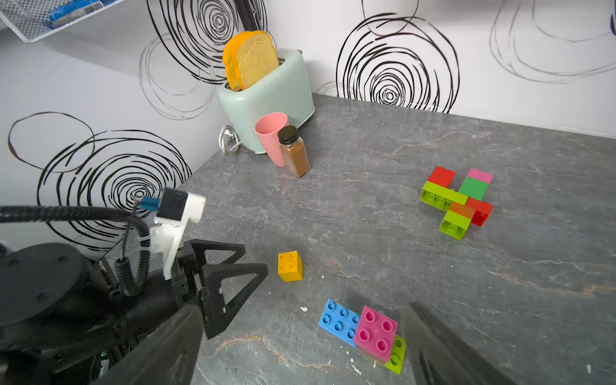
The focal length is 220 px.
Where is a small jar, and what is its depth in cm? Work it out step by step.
Pixel: (292, 143)
Endpoints: (286, 126), (300, 177)
Size in pixels = √((300 - 286)² + (177 - 126)²) = 53 px
Real size ≈ 11.2 cm
Depth = focal length · real size / size in pixels = 220 · 11.2 / 53 = 46.5 cm
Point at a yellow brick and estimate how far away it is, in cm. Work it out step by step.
Pixel: (289, 261)
Endpoints: (288, 252), (291, 280)
Size in pixels = √((291 - 288)² + (280 - 252)²) = 28 px
Real size ≈ 4.4 cm
Depth = focal length · real size / size in pixels = 220 · 4.4 / 28 = 34.6 cm
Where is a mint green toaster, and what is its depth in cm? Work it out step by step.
Pixel: (281, 92)
Endpoints: (233, 125), (307, 77)
Size in pixels = √((307 - 233)² + (125 - 77)²) = 88 px
Real size ≈ 22.2 cm
Depth = focal length · real size / size in pixels = 220 · 22.2 / 88 = 55.5 cm
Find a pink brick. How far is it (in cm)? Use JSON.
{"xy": [375, 334], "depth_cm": 19.8}
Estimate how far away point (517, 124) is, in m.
0.442
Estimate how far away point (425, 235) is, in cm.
35.6
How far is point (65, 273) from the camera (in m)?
0.161
